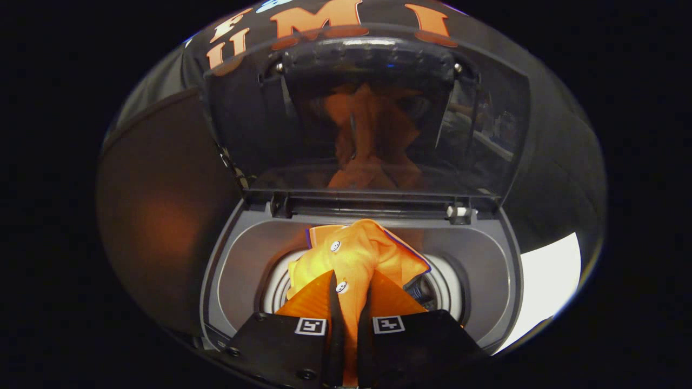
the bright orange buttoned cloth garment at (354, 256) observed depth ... 0.13 m
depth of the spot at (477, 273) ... 0.18 m
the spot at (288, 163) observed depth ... 0.23 m
